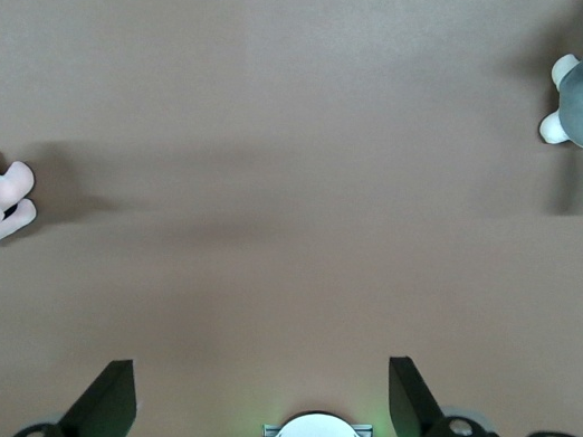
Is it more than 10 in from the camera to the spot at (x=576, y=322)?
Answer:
yes
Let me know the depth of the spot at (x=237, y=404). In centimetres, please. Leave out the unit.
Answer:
73
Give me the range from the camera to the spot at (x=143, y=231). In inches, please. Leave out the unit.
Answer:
25
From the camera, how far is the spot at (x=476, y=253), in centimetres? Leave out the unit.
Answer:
63
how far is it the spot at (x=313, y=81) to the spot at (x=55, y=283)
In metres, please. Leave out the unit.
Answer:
0.50
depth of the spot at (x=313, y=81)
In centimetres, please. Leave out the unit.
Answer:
56
